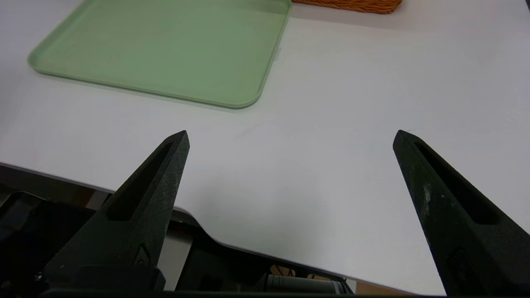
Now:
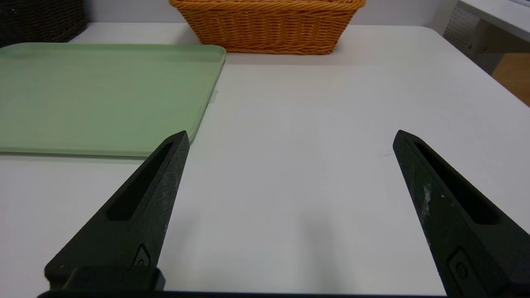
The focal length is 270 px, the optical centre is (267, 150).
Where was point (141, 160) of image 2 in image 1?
[223, 109]
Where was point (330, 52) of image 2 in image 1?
[392, 12]
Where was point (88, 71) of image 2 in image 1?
[173, 15]
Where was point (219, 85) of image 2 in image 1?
[282, 43]
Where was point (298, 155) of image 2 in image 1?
[338, 120]
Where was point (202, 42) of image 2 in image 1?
out of view
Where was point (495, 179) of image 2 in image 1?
[490, 165]
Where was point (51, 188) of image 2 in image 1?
[165, 122]
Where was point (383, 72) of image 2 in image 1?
[437, 43]
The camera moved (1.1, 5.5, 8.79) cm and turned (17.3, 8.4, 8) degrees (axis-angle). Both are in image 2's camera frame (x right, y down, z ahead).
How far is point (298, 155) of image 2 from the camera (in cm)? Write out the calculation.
In image 1: (338, 120)
Lens distortion: small
Without the rotation = (338, 120) rotated by (-17.3, -8.4, -8) degrees = (298, 195)
Parallax in y = 195 - 155 = 40 px
Pixels from centre = 195 - 150 = 45 px
Depth = (focal length * move down - pixels from centre * move ahead) / parallax = (270 * 5.5 - 45 * 8.79) / 40 = (1485 - 395.55) / 40 = 1089.45 / 40 = 27.2 cm
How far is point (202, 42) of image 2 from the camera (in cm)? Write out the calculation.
In image 1: out of view, so can't triangulate
Estimated depth ~ 45.7 cm
